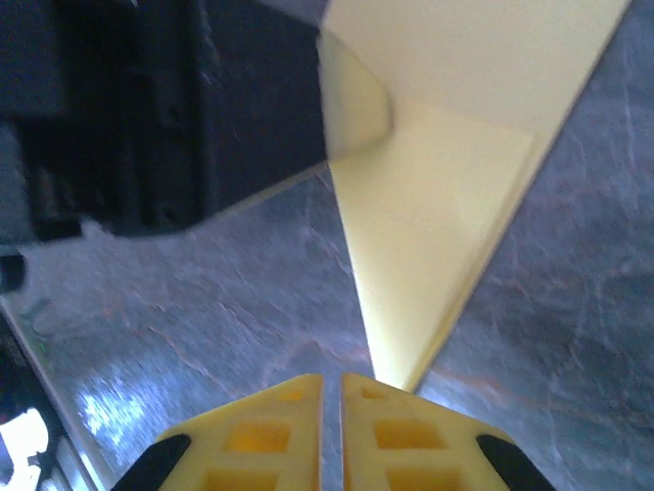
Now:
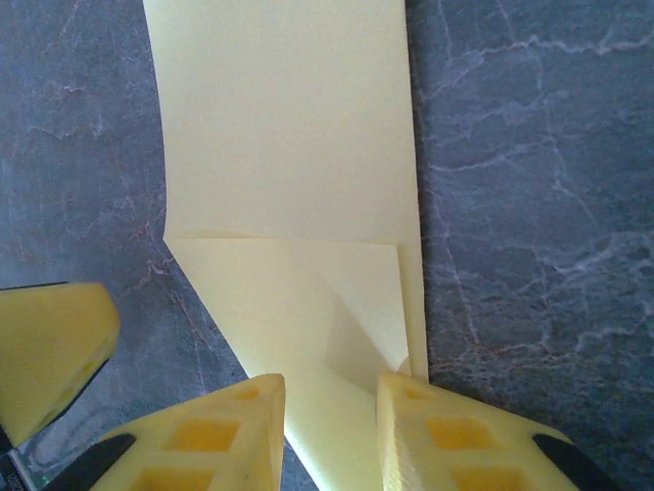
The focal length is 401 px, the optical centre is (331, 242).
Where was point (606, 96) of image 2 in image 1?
out of view
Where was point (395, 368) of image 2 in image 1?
moved
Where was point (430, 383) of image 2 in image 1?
on the gripper
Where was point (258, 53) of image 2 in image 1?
out of view
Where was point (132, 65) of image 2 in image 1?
out of view
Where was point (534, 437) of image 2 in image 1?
on the gripper
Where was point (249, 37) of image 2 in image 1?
out of view
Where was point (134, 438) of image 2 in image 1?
on the gripper
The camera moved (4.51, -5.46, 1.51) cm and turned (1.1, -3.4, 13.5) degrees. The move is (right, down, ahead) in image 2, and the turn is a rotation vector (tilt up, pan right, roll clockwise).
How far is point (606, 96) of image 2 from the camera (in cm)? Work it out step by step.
Match in image 1: out of view, so can't triangulate
Estimated depth ≈ 6.1 cm
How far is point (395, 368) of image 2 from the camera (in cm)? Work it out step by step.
Match in image 1: it moved, so can't triangulate
Estimated depth ≈ 9.0 cm
